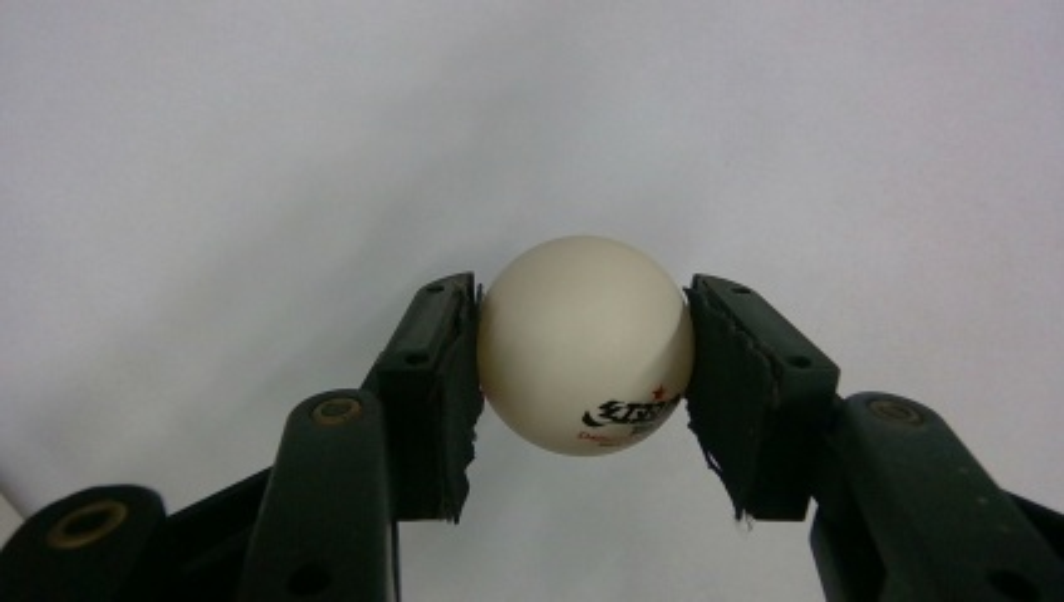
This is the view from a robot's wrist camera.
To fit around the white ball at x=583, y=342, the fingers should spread 0.03 m.
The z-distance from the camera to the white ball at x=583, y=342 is 0.08 m.
